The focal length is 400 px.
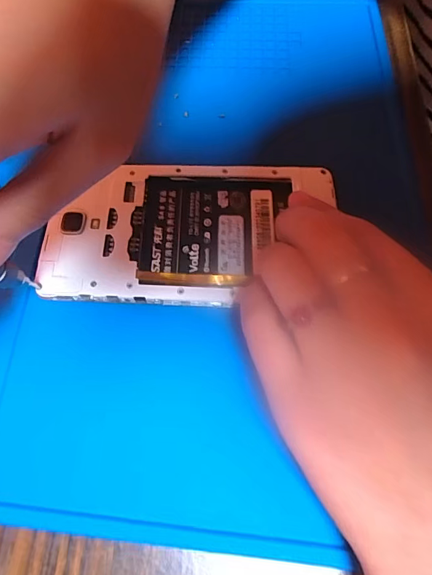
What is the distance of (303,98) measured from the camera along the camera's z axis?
0.213 meters

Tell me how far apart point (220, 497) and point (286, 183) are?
134 millimetres

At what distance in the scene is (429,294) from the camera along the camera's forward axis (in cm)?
13.6

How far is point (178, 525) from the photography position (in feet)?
0.568

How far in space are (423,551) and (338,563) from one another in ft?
0.138

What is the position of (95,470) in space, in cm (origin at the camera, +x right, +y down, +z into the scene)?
(-4.9, 6.3, 17.7)

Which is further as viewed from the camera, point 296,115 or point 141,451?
point 296,115

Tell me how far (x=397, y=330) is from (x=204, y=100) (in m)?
0.157

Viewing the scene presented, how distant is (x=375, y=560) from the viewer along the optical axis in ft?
0.482

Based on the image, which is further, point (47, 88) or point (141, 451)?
point (141, 451)

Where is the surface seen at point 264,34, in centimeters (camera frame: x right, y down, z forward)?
(3.2, -16.9, 22.4)

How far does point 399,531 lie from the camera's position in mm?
140

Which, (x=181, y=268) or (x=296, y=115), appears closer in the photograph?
(x=181, y=268)

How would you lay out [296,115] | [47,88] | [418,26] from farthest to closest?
[418,26], [296,115], [47,88]

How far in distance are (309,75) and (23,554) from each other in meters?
0.261

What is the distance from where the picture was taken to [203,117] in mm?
208

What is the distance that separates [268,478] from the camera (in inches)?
7.16

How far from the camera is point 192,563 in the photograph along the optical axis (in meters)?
0.173

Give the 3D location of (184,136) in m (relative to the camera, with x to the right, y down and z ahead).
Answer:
(-0.018, -0.091, 0.206)

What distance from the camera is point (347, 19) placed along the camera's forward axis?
0.746ft

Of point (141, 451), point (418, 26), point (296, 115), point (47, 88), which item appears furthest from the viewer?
point (418, 26)

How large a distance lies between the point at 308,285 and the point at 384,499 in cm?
6.0
